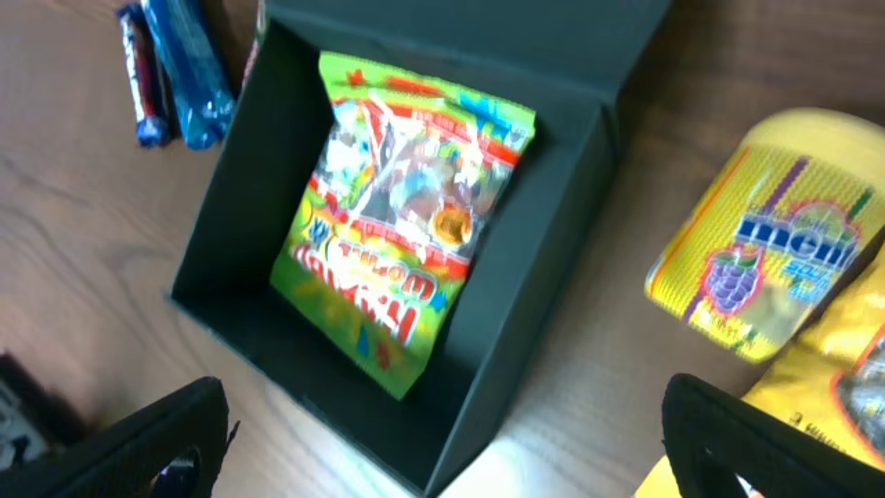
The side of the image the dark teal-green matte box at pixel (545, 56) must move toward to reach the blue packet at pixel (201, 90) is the left.
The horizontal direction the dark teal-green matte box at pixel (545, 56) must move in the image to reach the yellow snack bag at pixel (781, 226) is right.
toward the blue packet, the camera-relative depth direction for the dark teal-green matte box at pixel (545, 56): farther
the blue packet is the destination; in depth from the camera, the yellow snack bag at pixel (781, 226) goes farther
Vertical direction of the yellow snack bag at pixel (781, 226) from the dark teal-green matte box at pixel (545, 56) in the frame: down
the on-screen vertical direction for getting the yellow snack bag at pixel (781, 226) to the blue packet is up
